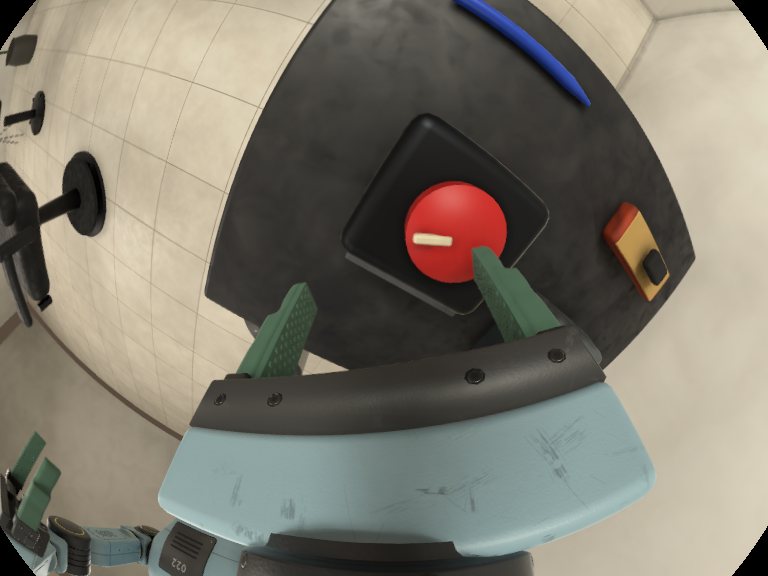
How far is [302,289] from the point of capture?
0.482ft

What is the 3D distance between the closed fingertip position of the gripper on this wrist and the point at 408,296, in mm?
139

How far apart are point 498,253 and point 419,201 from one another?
6.4 cm

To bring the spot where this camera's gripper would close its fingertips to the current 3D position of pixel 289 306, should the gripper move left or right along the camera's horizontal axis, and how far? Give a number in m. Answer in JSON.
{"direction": "left", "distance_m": 0.052}

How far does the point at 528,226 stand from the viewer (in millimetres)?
177

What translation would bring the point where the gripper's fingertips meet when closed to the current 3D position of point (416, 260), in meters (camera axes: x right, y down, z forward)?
(0.018, -0.014, 0.024)

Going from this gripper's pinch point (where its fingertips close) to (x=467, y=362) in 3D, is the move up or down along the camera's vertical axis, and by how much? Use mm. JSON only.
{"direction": "down", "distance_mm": 22}

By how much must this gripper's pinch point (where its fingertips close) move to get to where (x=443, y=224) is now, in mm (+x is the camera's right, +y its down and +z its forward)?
(32, -33, 4)

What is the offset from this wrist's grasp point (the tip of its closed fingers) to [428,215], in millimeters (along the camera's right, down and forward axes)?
(23, -39, 4)

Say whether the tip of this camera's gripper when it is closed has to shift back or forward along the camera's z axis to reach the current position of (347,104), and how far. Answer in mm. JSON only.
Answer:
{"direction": "forward", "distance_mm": 40}

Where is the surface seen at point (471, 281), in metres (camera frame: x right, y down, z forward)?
(0.067, -0.005, 0.202)

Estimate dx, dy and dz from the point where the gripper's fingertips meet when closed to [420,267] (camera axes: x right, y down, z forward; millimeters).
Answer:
(21, -9, 27)

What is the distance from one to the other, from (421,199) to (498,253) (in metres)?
0.063

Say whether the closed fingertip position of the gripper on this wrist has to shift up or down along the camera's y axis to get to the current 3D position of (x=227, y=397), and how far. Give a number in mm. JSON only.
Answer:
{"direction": "down", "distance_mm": 37}

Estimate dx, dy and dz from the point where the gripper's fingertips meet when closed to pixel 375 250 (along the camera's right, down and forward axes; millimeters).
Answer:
(-9, -22, 39)

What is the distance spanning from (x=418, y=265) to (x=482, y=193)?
63 mm

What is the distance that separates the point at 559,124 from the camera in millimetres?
187

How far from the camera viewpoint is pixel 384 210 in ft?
0.579

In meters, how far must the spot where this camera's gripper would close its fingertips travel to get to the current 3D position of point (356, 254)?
0.054

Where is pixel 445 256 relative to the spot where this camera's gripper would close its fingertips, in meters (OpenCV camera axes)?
(0.035, -0.015, 0.013)
